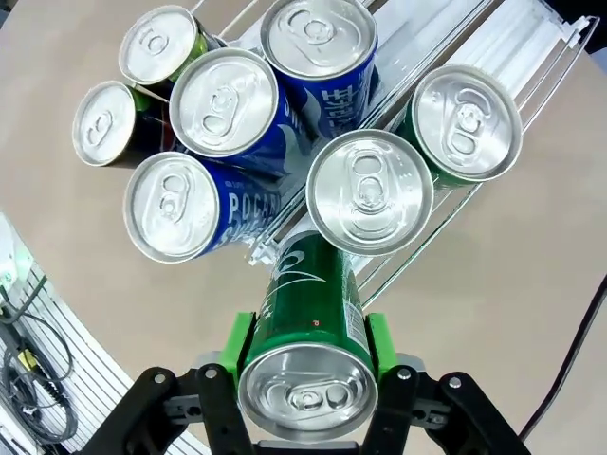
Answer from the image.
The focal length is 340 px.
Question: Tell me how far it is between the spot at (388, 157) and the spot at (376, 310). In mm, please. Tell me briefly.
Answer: Around 180 millimetres, point to point.

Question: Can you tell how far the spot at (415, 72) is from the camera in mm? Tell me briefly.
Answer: 251 millimetres from the camera.

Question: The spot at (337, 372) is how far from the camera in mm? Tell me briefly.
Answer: The camera is 102 millimetres from the spot at (337, 372).

